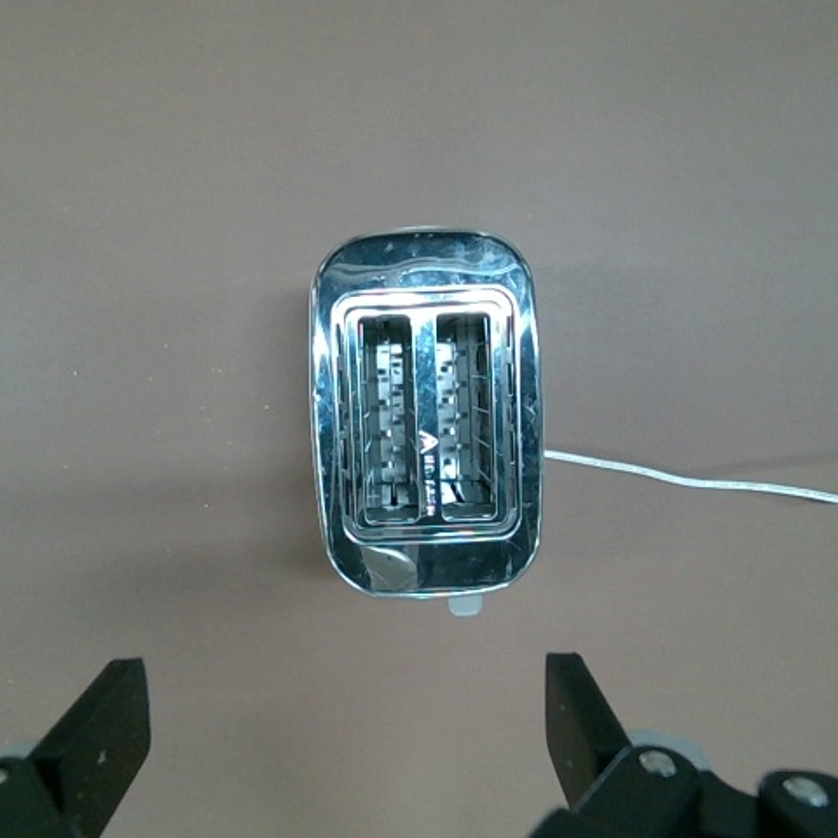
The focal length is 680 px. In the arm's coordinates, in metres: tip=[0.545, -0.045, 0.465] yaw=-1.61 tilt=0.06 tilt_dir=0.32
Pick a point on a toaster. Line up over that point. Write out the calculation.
Toaster: at (428, 439)
Going straight down, the gripper lands at: (382, 480)
Gap right in the picture ≈ 0.032 m
Gap up in the picture ≈ 0.029 m
Picture right, in the arm's axes = (cos(yaw), sin(yaw)) = (cos(-1.61), sin(-1.61)) = (-0.039, -0.999)
Picture up, in the arm's axes = (-sin(yaw), cos(yaw)) = (0.999, -0.039)
Move = gap right * picture right + gap up * picture up = 0.032 * (-0.039, -0.999) + 0.029 * (0.999, -0.039) = (0.028, -0.033) m
New position = tip + move = (0.545, -0.045) + (0.028, -0.033) = (0.573, -0.078) m
Length of the move = sqrt(0.028^2 + (-0.033)^2) = 0.043 m
Lined up already (within 0.02 m)? 0.043 >= 0.02, so no
